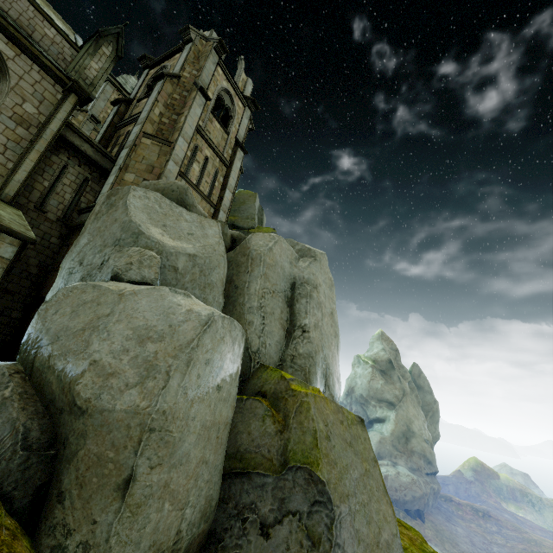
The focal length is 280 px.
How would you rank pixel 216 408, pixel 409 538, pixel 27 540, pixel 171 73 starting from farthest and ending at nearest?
pixel 171 73 → pixel 409 538 → pixel 216 408 → pixel 27 540

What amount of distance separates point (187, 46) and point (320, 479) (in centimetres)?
2387

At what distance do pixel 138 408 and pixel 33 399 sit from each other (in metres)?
2.33

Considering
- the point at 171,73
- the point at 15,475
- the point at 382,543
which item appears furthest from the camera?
the point at 171,73

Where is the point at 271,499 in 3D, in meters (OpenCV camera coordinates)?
(-0.12, 5.41, 6.70)

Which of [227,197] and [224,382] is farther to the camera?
[227,197]

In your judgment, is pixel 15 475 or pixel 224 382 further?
pixel 224 382

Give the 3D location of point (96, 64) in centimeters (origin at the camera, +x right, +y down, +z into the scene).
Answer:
(-858, -1010, 1316)

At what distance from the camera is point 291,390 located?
29.2 ft

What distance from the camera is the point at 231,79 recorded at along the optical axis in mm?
19375

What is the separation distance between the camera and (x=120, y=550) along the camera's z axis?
13.7 ft

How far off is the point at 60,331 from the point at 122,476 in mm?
3136

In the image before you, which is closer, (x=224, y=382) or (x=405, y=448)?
(x=224, y=382)

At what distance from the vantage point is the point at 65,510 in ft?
13.8

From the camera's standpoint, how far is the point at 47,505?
14.1 feet

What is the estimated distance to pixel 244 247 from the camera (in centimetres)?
1240

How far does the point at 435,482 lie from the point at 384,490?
48419mm

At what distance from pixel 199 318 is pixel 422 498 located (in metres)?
49.1

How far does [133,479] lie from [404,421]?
179ft

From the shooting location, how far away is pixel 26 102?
10.9m

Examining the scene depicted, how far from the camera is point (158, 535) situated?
4629 millimetres

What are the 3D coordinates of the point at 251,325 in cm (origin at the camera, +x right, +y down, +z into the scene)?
(-103, 196, 1112)

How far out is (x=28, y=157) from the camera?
34.3ft
